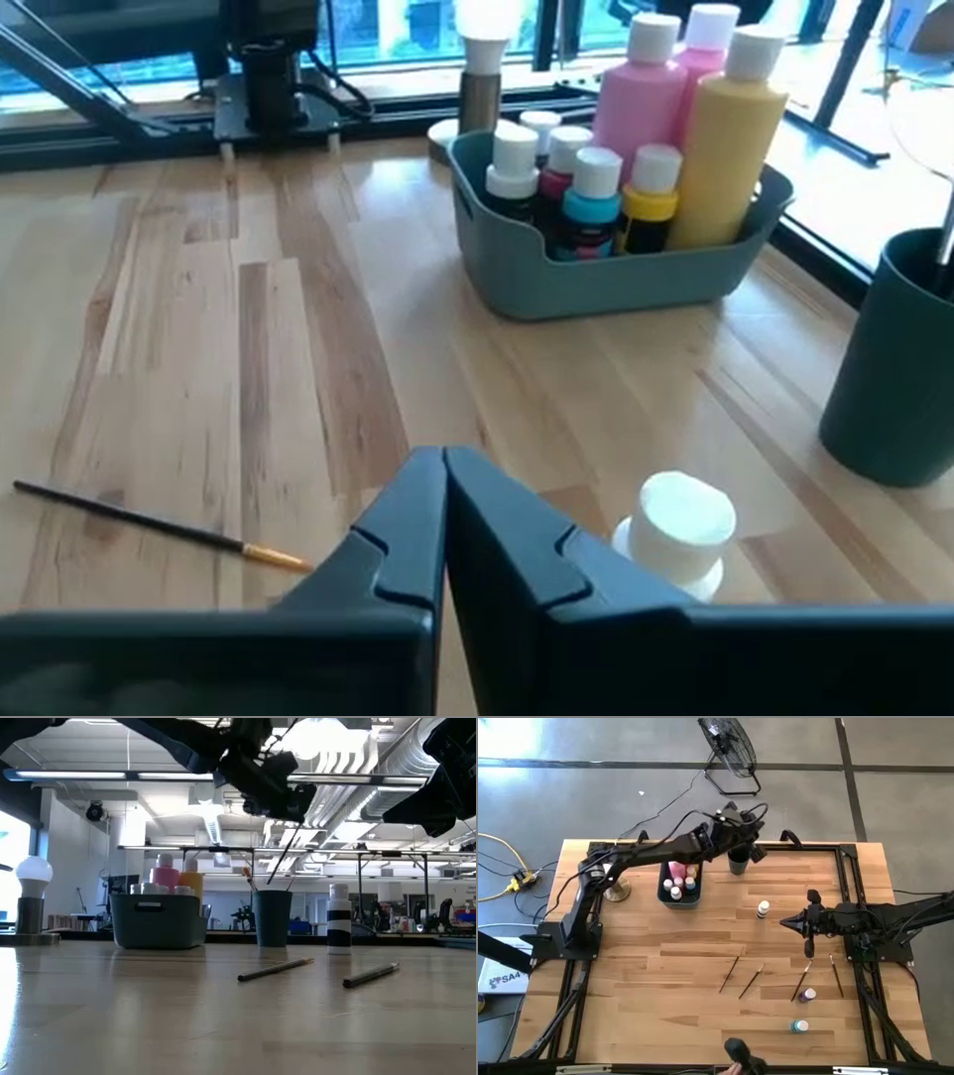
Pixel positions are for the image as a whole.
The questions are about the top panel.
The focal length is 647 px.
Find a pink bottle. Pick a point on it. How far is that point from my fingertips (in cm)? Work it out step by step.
Where the fingertips would meet: at (453, 468), depth ~ 10.9 cm
Pink bottle: at (646, 104), depth ~ 38.4 cm
Forward = object depth - fingertip depth = 38.4 - 10.9 = 27.5 cm
Right of the fingertips ~ 14.2 cm
Down from the fingertips ~ -17.0 cm
Distance = sqrt(forward**2 + right**2 + down**2) = sqrt(27.5**2 + 14.2**2 + (-17.0)**2) = 35.3 cm
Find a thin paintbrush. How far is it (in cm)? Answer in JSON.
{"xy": [158, 525], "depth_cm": 30.3}
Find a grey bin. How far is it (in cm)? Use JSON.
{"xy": [614, 269], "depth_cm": 39.2}
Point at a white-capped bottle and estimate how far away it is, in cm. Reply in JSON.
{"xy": [676, 528], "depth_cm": 18.3}
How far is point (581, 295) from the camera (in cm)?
40.5
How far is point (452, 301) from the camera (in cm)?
44.6
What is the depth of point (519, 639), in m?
0.065
